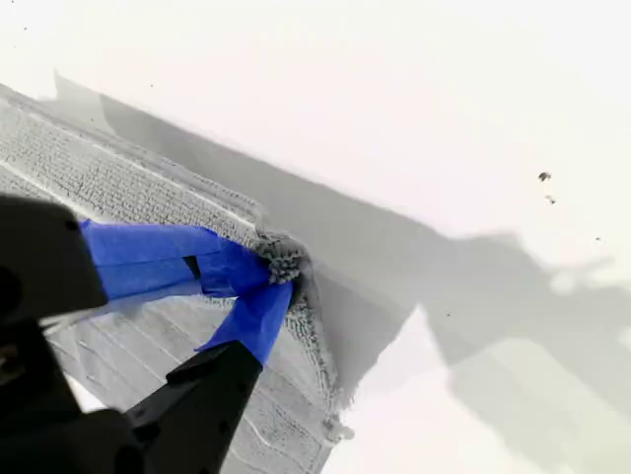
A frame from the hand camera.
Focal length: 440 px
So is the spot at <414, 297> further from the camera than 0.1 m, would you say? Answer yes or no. Yes
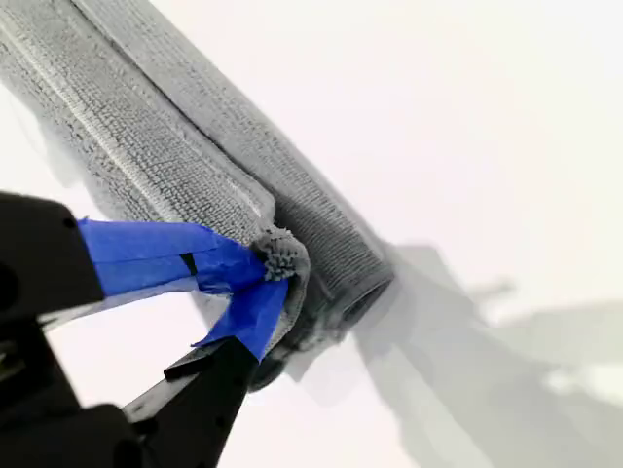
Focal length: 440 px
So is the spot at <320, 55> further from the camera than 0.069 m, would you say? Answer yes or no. Yes
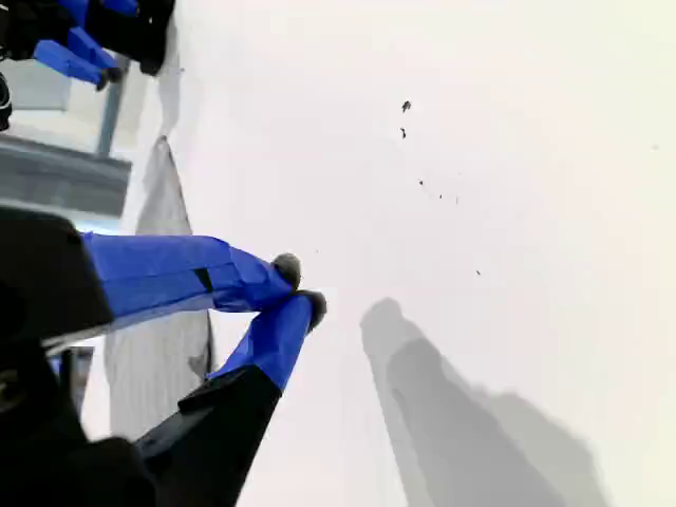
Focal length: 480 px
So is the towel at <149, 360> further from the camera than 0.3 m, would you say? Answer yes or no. Yes
